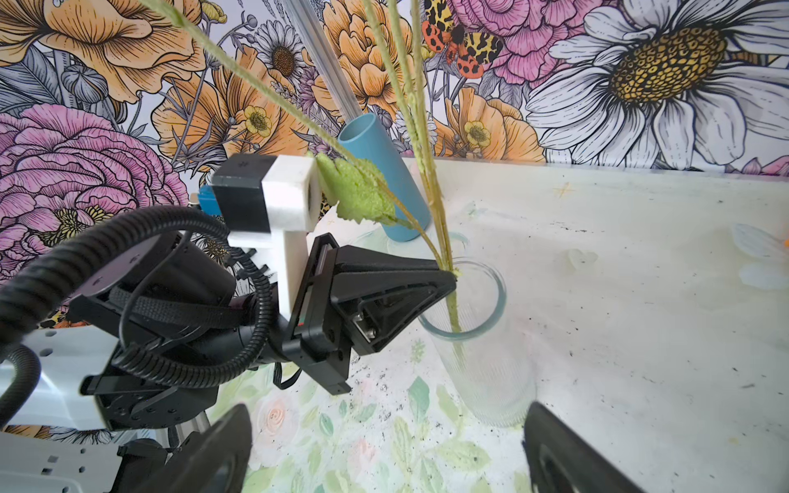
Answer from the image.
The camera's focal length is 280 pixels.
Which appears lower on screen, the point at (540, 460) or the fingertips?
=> The point at (540, 460) is lower in the picture.
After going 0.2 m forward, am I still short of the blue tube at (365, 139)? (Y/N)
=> Y
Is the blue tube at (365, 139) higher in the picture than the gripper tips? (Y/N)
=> Y.
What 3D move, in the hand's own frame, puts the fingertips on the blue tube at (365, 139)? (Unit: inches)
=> It's 1.4 in to the left, 2.0 in up and 15.0 in forward.
